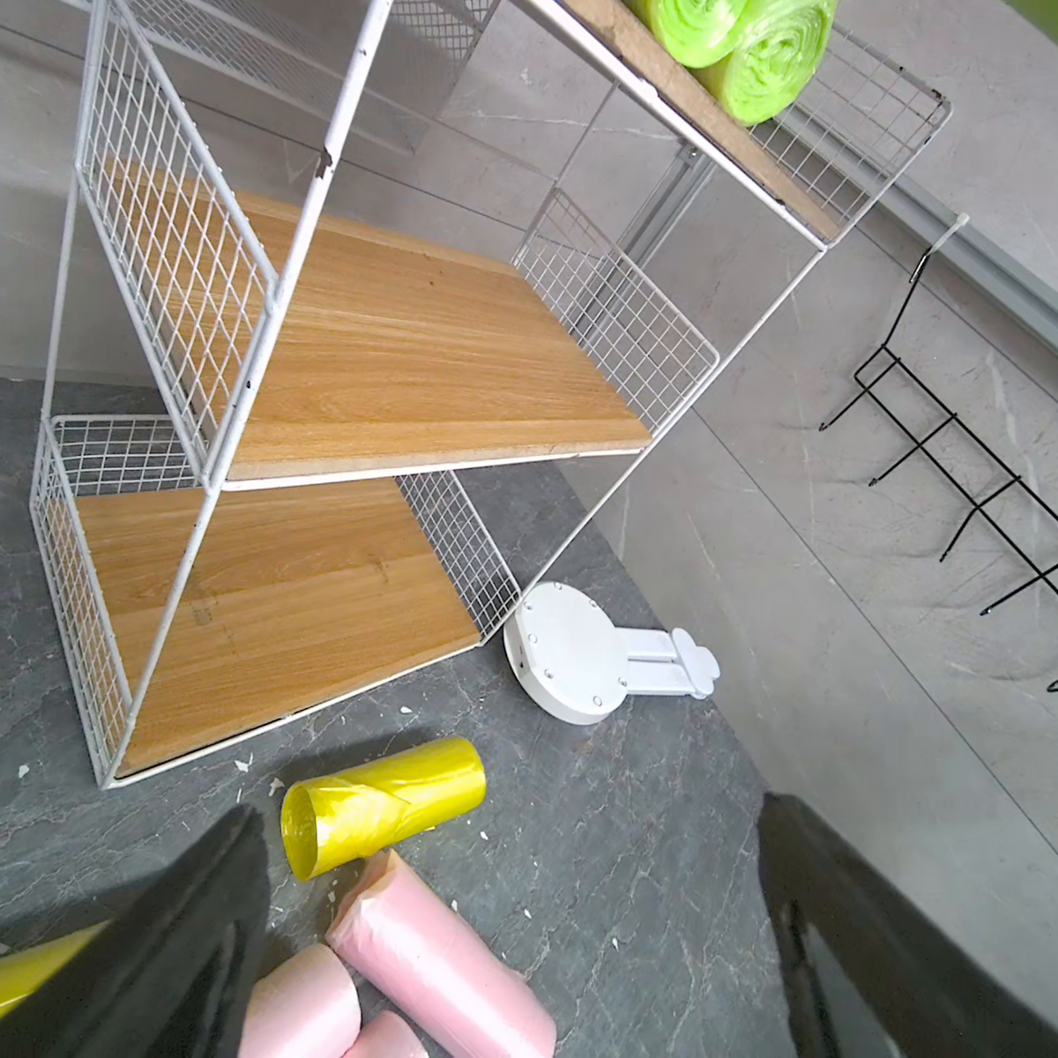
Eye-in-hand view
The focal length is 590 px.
> Would a stick that only spans the distance from the camera to the pale pink roll at (398, 935) be long enough to touch the lime green roll at (768, 68) from the camera?
yes
> To slide the lime green roll at (768, 68) away from the glossy yellow roll at (380, 802), which way do I push it, right or left, from the camera's view?
right
> Sweeping the pale pink roll at (398, 935) away from the lime green roll at (768, 68) means moving it which way in the image, right or left?
left
